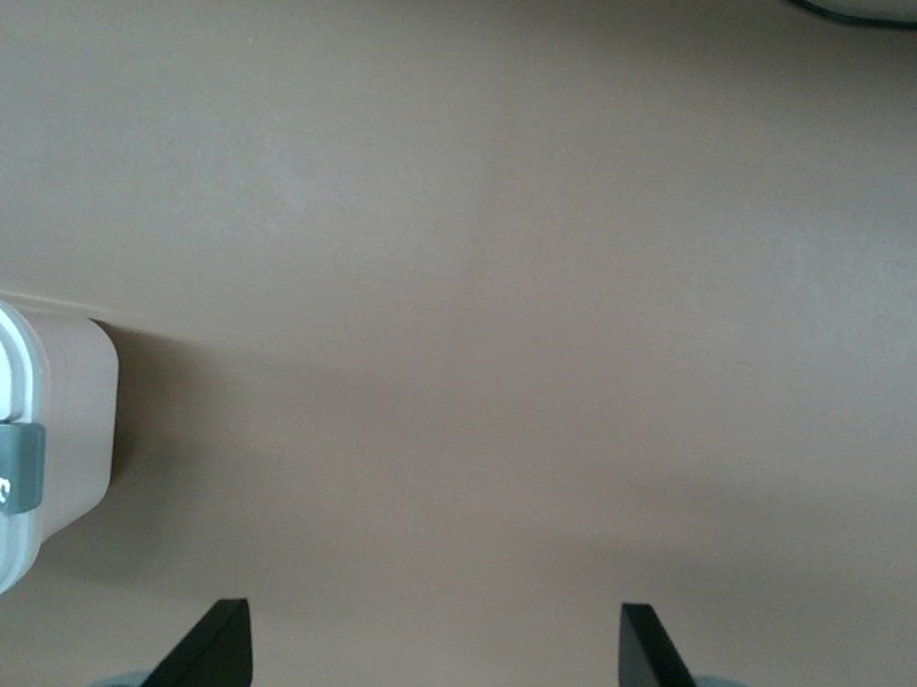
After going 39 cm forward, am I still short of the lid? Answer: No
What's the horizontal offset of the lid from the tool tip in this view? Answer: From here, 33.1 cm left.
